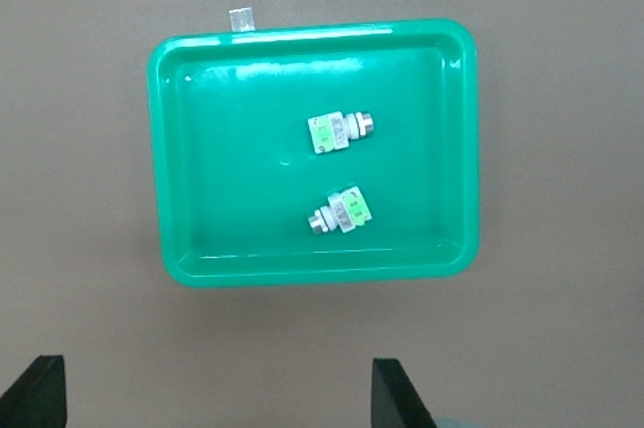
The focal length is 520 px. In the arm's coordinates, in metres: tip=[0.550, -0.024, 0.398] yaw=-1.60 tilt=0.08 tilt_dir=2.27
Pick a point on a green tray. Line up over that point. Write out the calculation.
Green tray: at (241, 177)
Where the gripper would land: (265, 177)
Offset right in the picture ≈ -0.026 m
Offset up in the picture ≈ 0.000 m
Picture right, in the arm's axes = (cos(yaw), sin(yaw)) = (cos(-1.60), sin(-1.60)) = (-0.029, -1.000)
Picture up, in the arm's axes = (-sin(yaw), cos(yaw)) = (1.000, -0.029)
Move = offset right × picture right + offset up × picture up = -0.026 × (-0.029, -1.000) + 0.000 × (1.000, -0.029) = (0.001, 0.026) m
Goal = tip + move = (0.550, -0.024) + (0.001, 0.026) = (0.551, 0.002) m
Distance to move = √(0.001² + 0.026²) = 0.026 m
Lined up before the move (within 0.02 m)? 0.026 ≥ 0.02, so no
